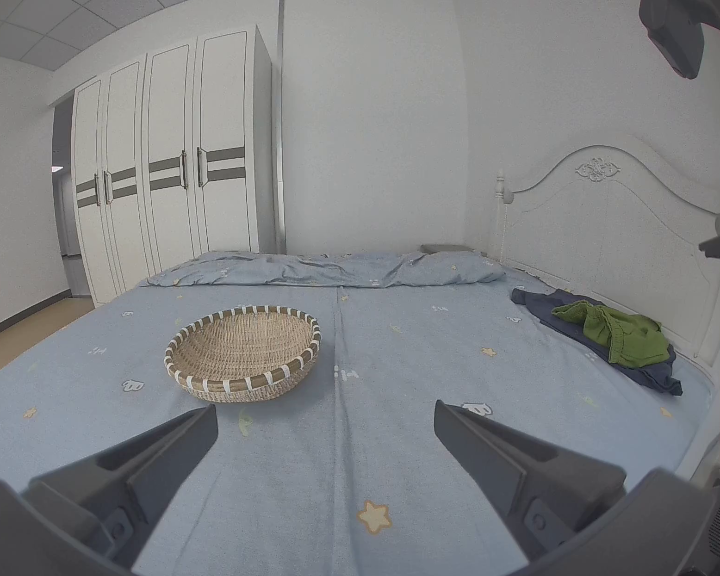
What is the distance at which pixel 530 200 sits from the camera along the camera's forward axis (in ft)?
3.790

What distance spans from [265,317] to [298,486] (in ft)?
1.205

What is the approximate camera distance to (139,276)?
126.5 centimetres

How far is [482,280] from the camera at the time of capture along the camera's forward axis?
101.0 centimetres

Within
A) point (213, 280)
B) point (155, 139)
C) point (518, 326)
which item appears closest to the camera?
point (518, 326)

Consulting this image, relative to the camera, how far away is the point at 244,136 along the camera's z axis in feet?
3.709

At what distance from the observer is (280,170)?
165.7 centimetres

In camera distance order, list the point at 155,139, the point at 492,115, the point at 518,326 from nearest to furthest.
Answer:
the point at 518,326 < the point at 155,139 < the point at 492,115

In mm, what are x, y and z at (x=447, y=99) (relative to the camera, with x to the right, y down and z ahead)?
(767, -1542, 1646)

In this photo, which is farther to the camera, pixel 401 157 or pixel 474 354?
pixel 401 157

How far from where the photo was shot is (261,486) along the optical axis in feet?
0.669

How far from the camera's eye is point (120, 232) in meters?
1.137

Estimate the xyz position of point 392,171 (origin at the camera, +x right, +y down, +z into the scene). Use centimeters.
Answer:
(27.4, -91.6, 180.3)

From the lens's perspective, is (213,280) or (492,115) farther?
(492,115)

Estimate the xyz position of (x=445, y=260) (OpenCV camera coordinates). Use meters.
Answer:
(0.395, -0.126, 1.083)

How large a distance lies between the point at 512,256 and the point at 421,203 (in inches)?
33.57

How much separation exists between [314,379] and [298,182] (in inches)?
67.13

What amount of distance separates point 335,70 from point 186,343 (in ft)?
6.996

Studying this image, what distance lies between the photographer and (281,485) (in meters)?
0.210

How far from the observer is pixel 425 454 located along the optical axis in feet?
0.885

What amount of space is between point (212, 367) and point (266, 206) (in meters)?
1.386

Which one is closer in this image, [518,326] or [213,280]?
[518,326]
